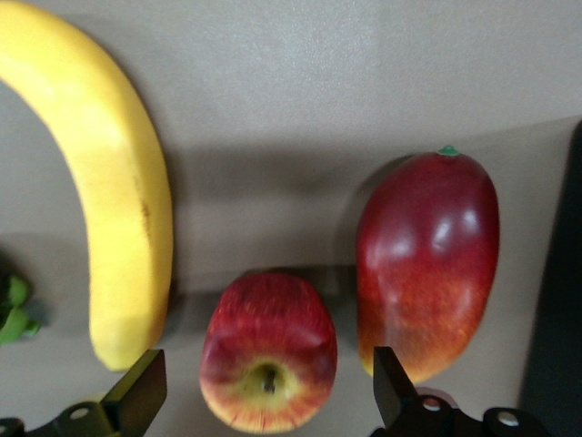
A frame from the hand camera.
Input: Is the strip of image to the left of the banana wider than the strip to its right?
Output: no
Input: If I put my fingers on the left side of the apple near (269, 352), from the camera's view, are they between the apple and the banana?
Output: yes
